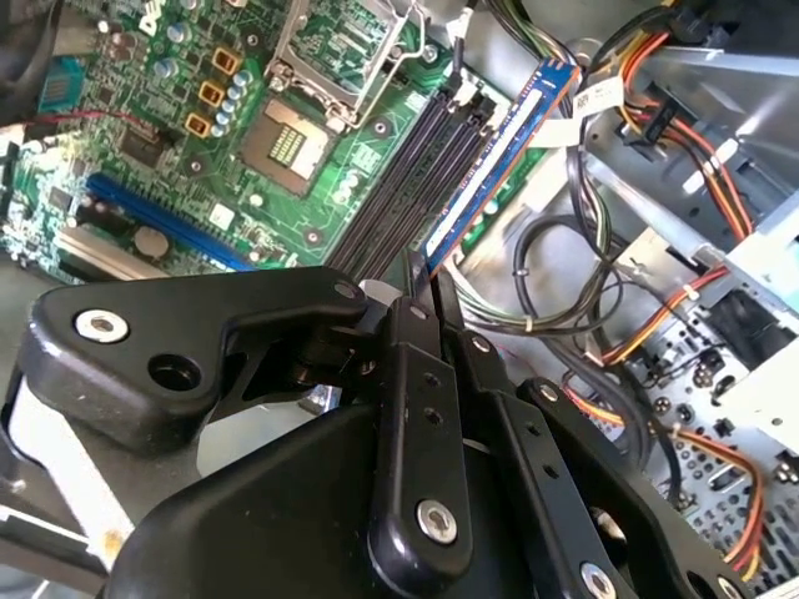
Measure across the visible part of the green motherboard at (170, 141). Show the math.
Actual size: about 20.2 cm
Endpoints: (40, 141), (401, 141)
Apparent size = 401 - 40 = 361 px
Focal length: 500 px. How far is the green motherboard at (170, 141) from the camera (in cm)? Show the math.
Distance = focal length * actual size / apparent size = 500 * 20.2 / 361 = 28.0 cm
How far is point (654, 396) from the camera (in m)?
0.309
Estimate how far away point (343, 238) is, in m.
0.288
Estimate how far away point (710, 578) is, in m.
0.077
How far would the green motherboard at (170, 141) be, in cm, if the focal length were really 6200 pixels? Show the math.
Distance = focal length * actual size / apparent size = 6200 * 20.2 / 361 = 346.9 cm
